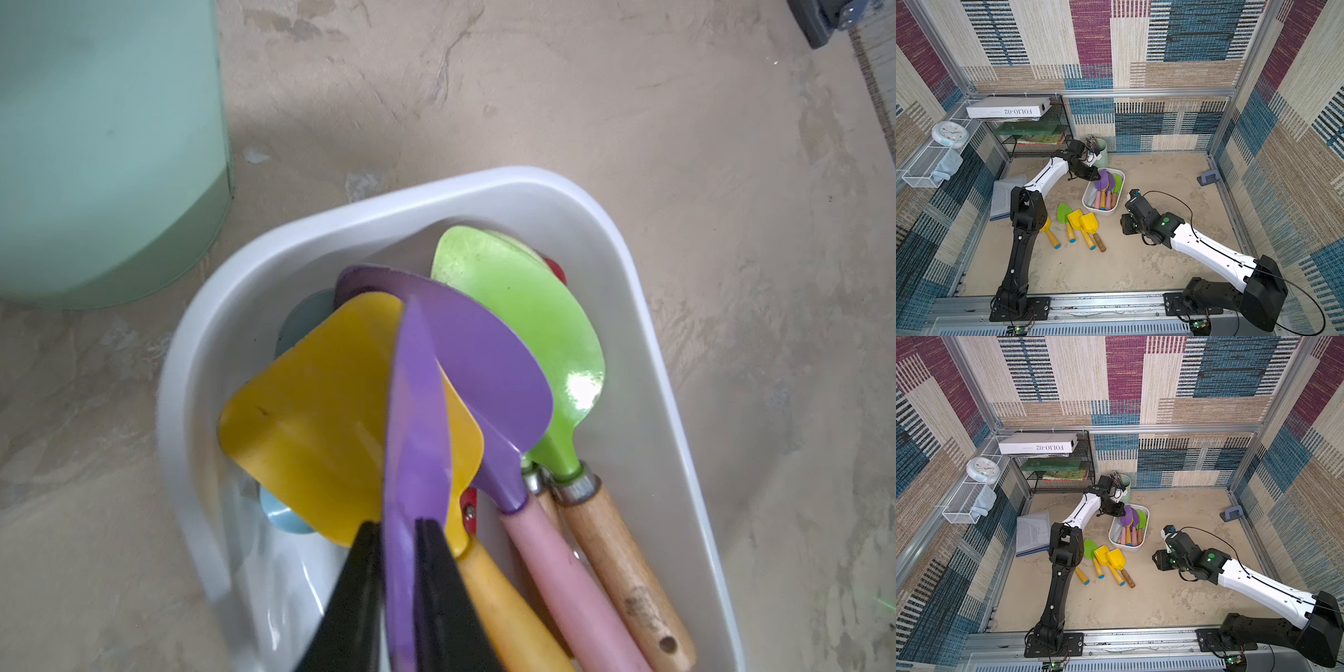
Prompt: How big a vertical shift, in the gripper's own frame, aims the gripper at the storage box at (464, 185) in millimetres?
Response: I'd say 70 millimetres up.

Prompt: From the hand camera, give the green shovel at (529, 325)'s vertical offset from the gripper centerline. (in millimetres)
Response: It's 21 millimetres up.

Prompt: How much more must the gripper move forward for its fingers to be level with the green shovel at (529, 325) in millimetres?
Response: 71 millimetres along the approach axis.

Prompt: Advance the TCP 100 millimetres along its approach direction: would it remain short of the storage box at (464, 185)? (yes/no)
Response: no

